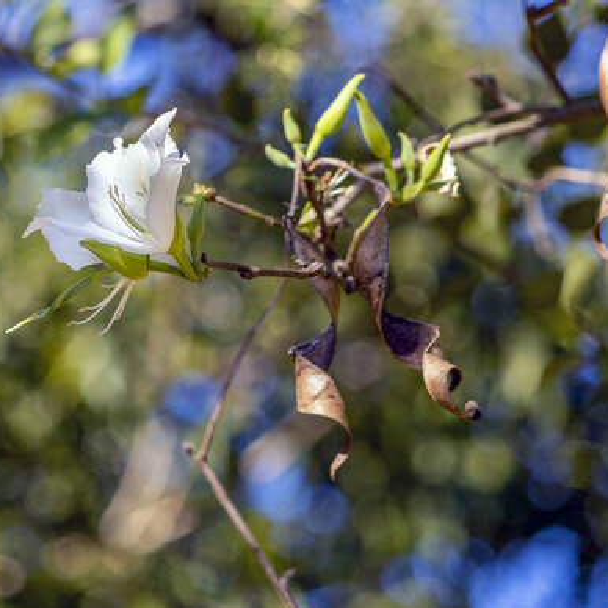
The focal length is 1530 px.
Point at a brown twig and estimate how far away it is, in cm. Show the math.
Position in the image: (232, 375)
Edges: (196, 458), (282, 281)
Span in pixels = √((282 − 196)² + (458 − 281)²) = 197 px
Real span ≈ 7.1 cm
Distance = focal length × real span / span in pixels = 1530 × 7.1 / 197 = 55.1 cm
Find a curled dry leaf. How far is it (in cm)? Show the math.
Position in the image: (320, 353)
Edges: (285, 221), (332, 478)
Span in pixels = √((332 − 285)² + (478 − 221)²) = 261 px
Real span ≈ 8.0 cm
Distance = focal length × real span / span in pixels = 1530 × 8.0 / 261 = 46.9 cm
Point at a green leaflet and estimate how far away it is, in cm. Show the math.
Position in the image: (63, 298)
Edges: (5, 332), (110, 268)
Span in pixels = √((110 − 5)² + (332 − 268)²) = 123 px
Real span ≈ 3.8 cm
Distance = focal length × real span / span in pixels = 1530 × 3.8 / 123 = 47.3 cm
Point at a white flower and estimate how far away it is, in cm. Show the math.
Position in the image: (119, 209)
Edges: (77, 323), (176, 110)
Span in pixels = √((176 − 77)² + (323 − 110)²) = 235 px
Real span ≈ 7.6 cm
Distance = focal length × real span / span in pixels = 1530 × 7.6 / 235 = 49.5 cm
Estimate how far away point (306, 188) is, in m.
0.499
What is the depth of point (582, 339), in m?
0.831
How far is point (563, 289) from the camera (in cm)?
80.7
